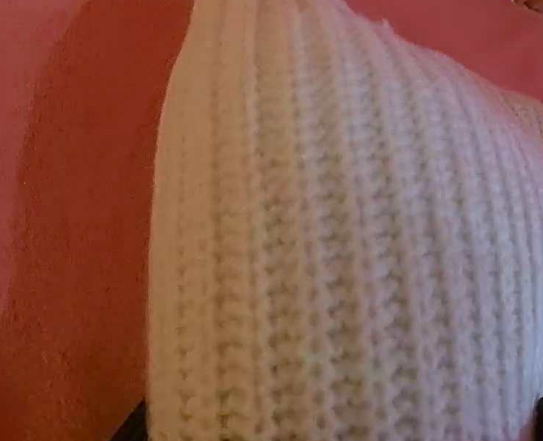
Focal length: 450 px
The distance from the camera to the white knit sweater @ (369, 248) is 8.9 cm.
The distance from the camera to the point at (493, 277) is 9.5 cm.
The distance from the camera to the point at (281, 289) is 8.6 cm.
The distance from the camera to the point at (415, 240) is 9.1 cm.
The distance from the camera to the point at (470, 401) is 8.4 cm.
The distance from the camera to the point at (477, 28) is 32.8 cm.
